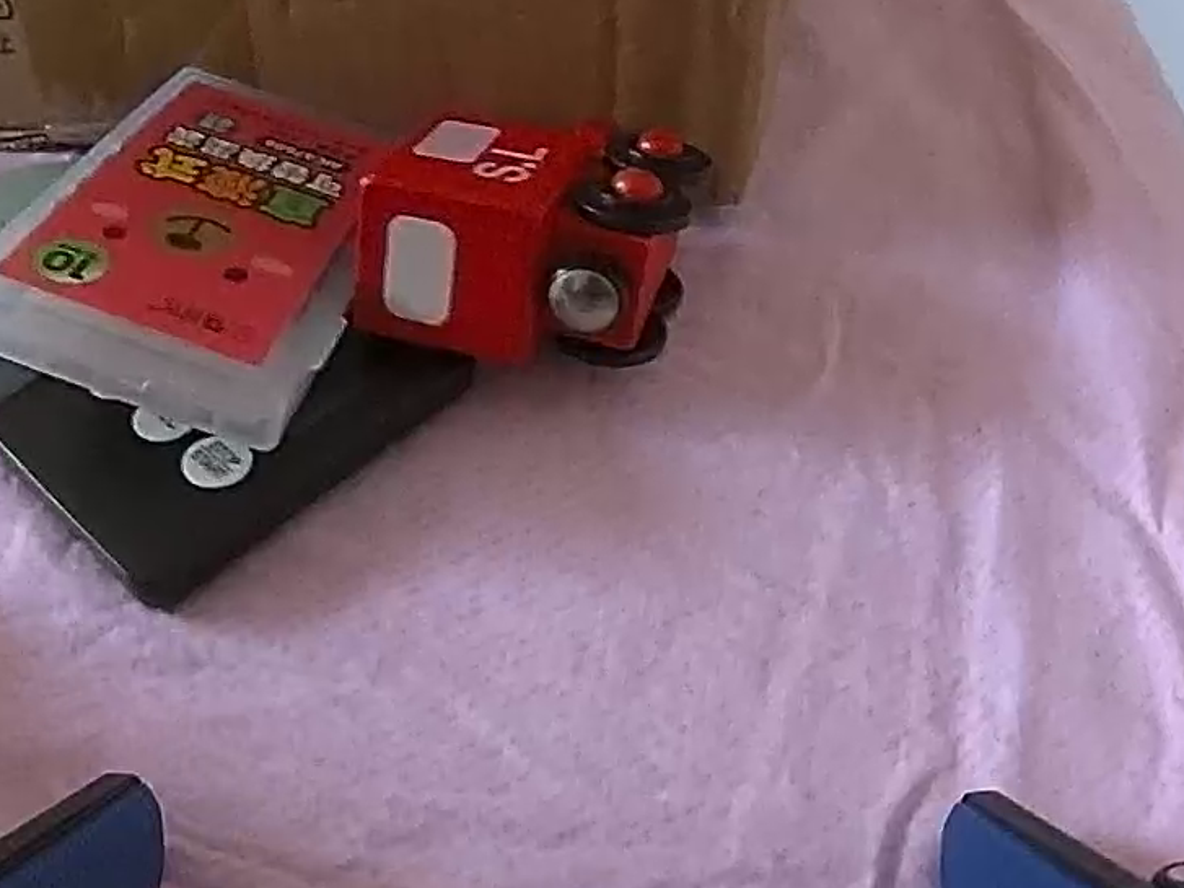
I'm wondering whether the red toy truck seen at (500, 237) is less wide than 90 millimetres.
yes
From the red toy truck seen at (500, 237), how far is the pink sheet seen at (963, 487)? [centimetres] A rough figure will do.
Looks like 8 centimetres.
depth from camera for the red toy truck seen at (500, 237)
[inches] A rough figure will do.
Maybe 7 inches.
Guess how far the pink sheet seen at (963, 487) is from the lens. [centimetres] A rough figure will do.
Depth: 19 centimetres.
